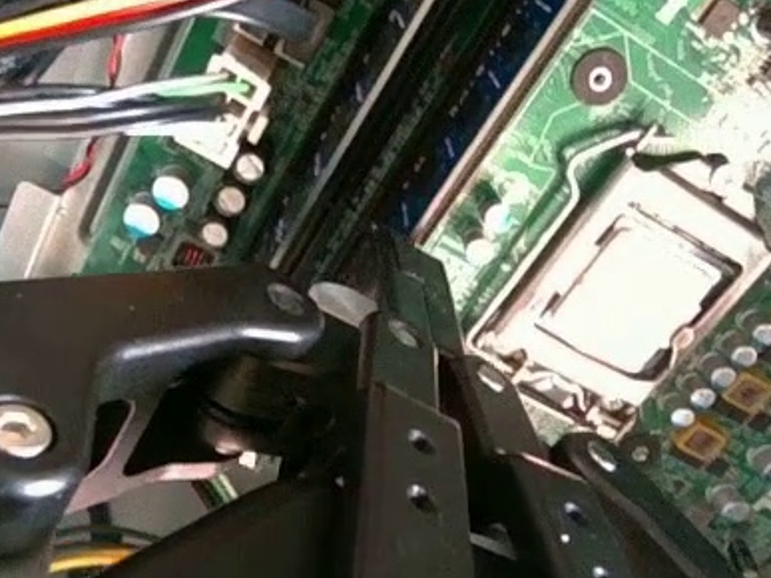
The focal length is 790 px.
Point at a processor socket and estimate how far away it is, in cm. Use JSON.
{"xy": [618, 291], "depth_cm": 18.7}
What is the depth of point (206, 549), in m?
0.076
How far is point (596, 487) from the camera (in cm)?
11.3
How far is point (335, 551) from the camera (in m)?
0.081
